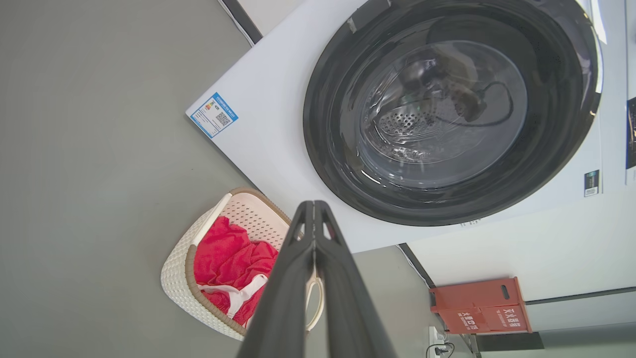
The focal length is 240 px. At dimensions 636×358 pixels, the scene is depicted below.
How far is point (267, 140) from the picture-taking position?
1.957 feet

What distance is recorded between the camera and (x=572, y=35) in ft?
1.035

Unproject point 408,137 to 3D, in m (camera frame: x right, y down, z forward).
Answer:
(0.213, -0.078, 0.545)

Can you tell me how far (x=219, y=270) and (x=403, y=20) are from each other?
0.557 metres

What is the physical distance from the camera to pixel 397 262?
124.4cm

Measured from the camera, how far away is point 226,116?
0.585 meters

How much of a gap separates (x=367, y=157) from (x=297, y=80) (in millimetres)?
231

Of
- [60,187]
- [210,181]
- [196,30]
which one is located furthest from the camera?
[196,30]

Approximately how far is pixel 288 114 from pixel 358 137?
163 millimetres

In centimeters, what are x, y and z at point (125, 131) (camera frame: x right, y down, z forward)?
(-38.4, -8.5, 49.8)

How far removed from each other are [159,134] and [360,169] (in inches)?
18.20

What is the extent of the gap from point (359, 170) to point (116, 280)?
50.5 centimetres

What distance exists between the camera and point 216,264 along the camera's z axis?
0.501 metres

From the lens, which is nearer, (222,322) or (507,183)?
(222,322)

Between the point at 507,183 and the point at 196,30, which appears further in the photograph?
the point at 196,30

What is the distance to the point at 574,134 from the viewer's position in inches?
15.81

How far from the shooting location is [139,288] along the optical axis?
1.385 ft

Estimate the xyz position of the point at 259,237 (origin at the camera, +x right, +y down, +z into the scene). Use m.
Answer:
(-0.130, 0.158, 0.593)

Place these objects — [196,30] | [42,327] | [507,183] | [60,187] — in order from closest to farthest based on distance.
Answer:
[42,327] → [60,187] → [507,183] → [196,30]

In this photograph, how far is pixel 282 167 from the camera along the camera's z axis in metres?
0.635

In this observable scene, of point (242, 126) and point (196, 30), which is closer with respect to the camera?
point (242, 126)

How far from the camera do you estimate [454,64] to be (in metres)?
0.425

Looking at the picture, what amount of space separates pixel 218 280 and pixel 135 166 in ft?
0.927
